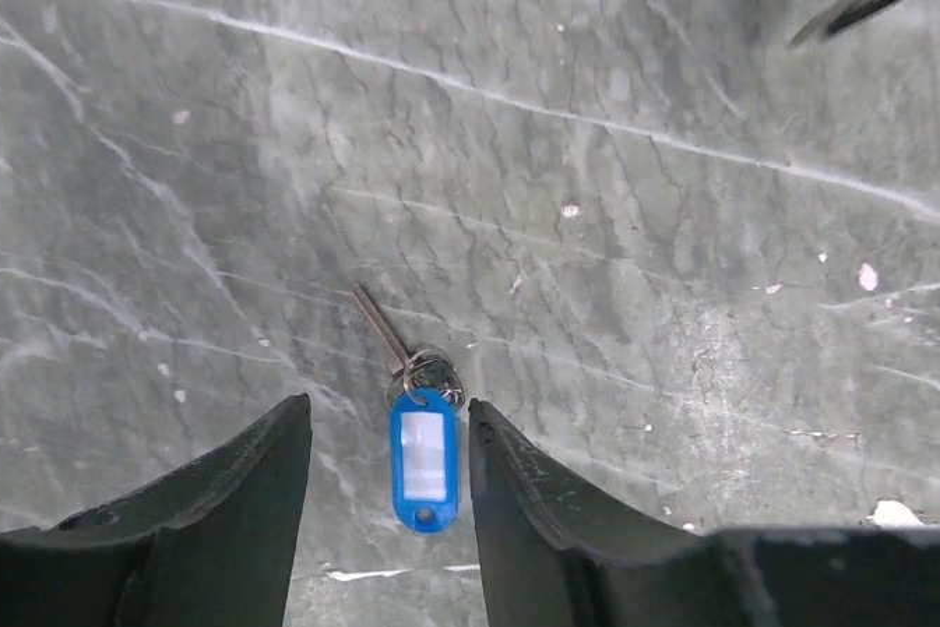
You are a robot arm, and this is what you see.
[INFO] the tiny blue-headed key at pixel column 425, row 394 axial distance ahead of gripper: 3.0 centimeters
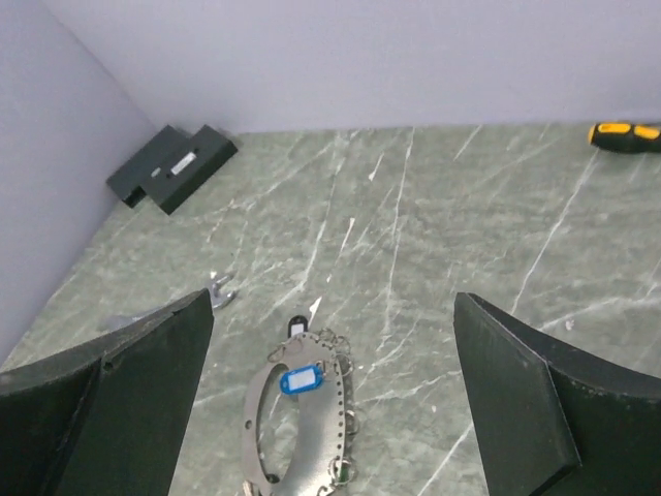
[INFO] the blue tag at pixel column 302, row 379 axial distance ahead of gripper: 10.7 centimeters
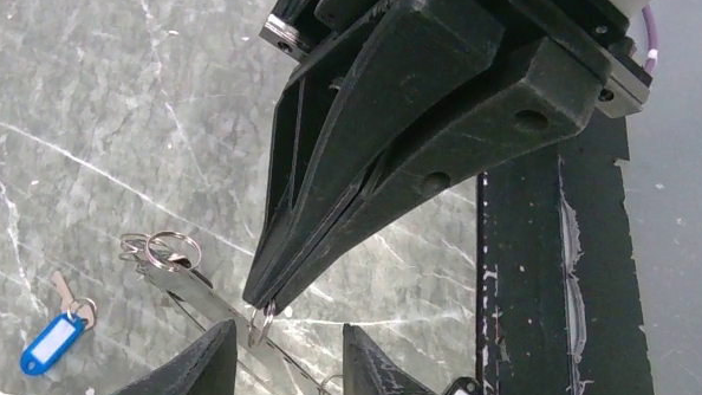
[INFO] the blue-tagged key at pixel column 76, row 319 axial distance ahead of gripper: 11.3 centimeters
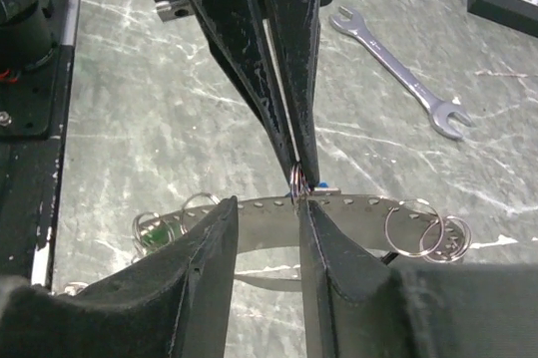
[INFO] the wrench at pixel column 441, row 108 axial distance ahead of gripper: 29.0 centimeters
